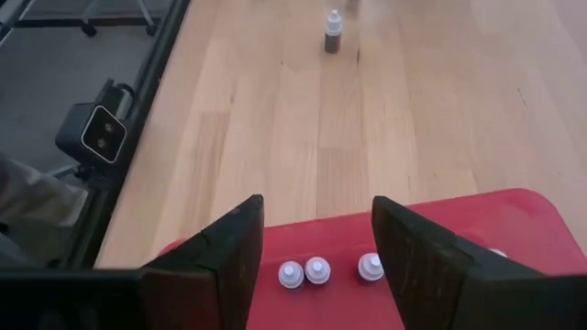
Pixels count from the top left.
- Of the spot at pixel (99, 291) and the spot at pixel (245, 17), which is a longer way from the camera?
- the spot at pixel (245, 17)
- For this image, determine the depth of the spot at pixel (530, 71). I need it in m.
- 0.316 m
- distance camera the spot at pixel (352, 81)
I need it in m.
- 0.329 m
- I want to know how far the spot at pixel (260, 122) is from the camera. I need it in m.
- 0.312 m
- Need to know the nearer one: the spot at pixel (570, 106) or the spot at pixel (525, 29).
- the spot at pixel (570, 106)
